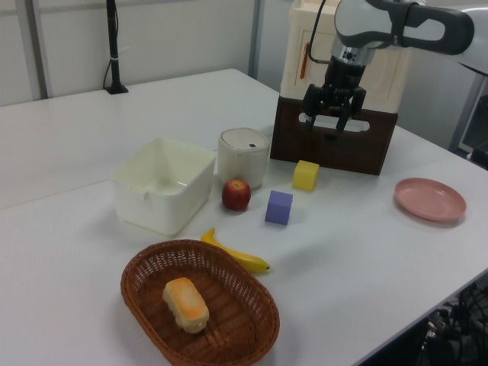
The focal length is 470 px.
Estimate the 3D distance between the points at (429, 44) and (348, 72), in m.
0.26
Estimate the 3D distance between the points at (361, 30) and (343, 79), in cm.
18.7
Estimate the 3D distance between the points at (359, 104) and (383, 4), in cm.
32.1
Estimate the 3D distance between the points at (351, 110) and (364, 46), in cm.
23.8
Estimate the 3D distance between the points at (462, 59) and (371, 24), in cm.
15.5
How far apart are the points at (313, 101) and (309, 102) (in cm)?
0.8
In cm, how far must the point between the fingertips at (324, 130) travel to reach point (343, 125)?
4.5
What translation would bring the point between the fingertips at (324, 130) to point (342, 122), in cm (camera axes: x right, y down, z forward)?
4.3, -1.8, 0.6
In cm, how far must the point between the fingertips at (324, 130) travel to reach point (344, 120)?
5.0
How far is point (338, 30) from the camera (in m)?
0.81
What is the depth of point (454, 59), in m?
0.69
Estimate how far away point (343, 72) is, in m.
0.94
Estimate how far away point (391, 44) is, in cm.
82.0
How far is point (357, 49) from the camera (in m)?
0.91
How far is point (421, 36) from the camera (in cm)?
69.0
